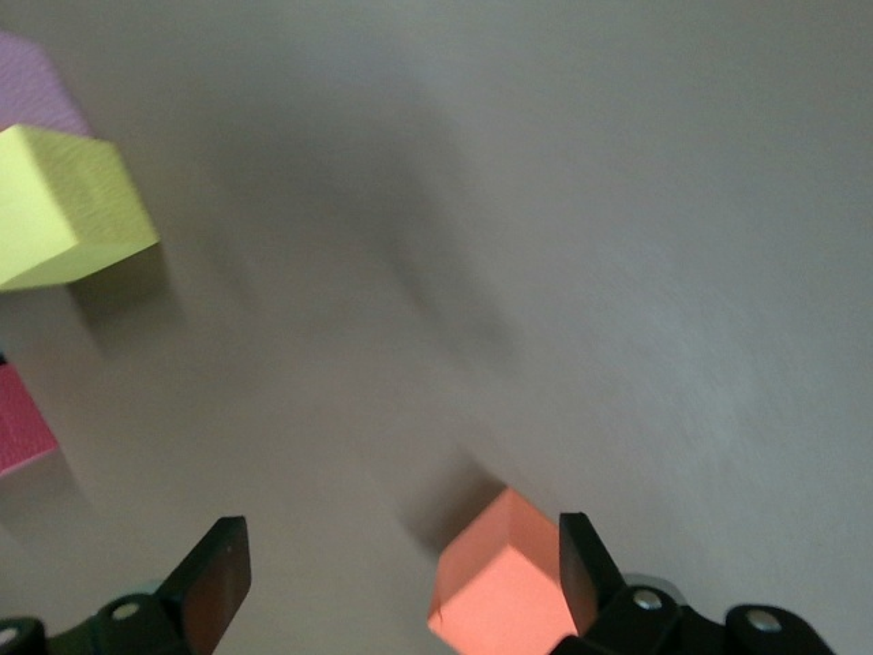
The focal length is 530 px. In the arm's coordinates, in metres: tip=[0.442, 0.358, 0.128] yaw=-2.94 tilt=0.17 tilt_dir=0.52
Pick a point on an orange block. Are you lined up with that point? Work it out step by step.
Orange block: at (498, 599)
Where the gripper would land: (455, 397)
Gap right in the picture ≈ 0.027 m
Gap up in the picture ≈ -0.082 m
Picture right, in the arm's axes = (cos(yaw), sin(yaw)) = (cos(-2.94), sin(-2.94)) = (-0.980, -0.200)
Picture up, in the arm's axes = (-sin(yaw), cos(yaw)) = (0.200, -0.980)
Move = gap right × picture right + gap up × picture up = 0.027 × (-0.980, -0.200) + (-0.082) × (0.200, -0.980) = (-0.043, 0.075) m
Target = tip + move = (0.442, 0.358) + (-0.043, 0.075) = (0.399, 0.433) m
Length of the move = √((-0.043)² + 0.075²) = 0.086 m
Lined up (within 0.02 m)? 0.086 ≥ 0.02, so no
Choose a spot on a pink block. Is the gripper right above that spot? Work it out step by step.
Pink block: at (25, 435)
Where the gripper would land: (455, 397)
Gap right in the picture ≈ -0.260 m
Gap up in the picture ≈ -0.028 m
Picture right, in the arm's axes = (cos(yaw), sin(yaw)) = (cos(-2.94), sin(-2.94)) = (-0.980, -0.200)
Picture up, in the arm's axes = (-sin(yaw), cos(yaw)) = (0.200, -0.980)
Move = gap right × picture right + gap up × picture up = -0.260 × (-0.980, -0.200) + (-0.028) × (0.200, -0.980) = (0.249, 0.079) m
Target = tip + move = (0.442, 0.358) + (0.249, 0.079) = (0.691, 0.437) m
Length of the move = √(0.249² + 0.079²) = 0.261 m
Lined up (within 0.02 m)? 0.261 ≥ 0.02, so no
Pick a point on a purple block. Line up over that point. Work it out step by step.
Purple block: at (34, 98)
Where the gripper would land: (455, 397)
Gap right in the picture ≈ -0.211 m
Gap up in the picture ≈ 0.160 m
Picture right, in the arm's axes = (cos(yaw), sin(yaw)) = (cos(-2.94), sin(-2.94)) = (-0.980, -0.200)
Picture up, in the arm's axes = (-sin(yaw), cos(yaw)) = (0.200, -0.980)
Move = gap right × picture right + gap up × picture up = -0.211 × (-0.980, -0.200) + 0.160 × (0.200, -0.980) = (0.239, -0.115) m
Target = tip + move = (0.442, 0.358) + (0.239, -0.115) = (0.681, 0.243) m
Length of the move = √(0.239² + (-0.115)²) = 0.265 m
Lined up before moving (within 0.02 m)? 0.265 ≥ 0.02, so no
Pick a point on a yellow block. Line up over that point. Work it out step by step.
Yellow block: at (74, 217)
Where the gripper would land: (455, 397)
Gap right in the picture ≈ -0.176 m
Gap up in the picture ≈ 0.099 m
Picture right, in the arm's axes = (cos(yaw), sin(yaw)) = (cos(-2.94), sin(-2.94)) = (-0.980, -0.200)
Picture up, in the arm's axes = (-sin(yaw), cos(yaw)) = (0.200, -0.980)
Move = gap right × picture right + gap up × picture up = -0.176 × (-0.980, -0.200) + 0.099 × (0.200, -0.980) = (0.192, -0.062) m
Target = tip + move = (0.442, 0.358) + (0.192, -0.062) = (0.634, 0.296) m
Length of the move = √(0.192² + (-0.062)²) = 0.202 m
Lined up before moving (within 0.02 m)? 0.202 ≥ 0.02, so no
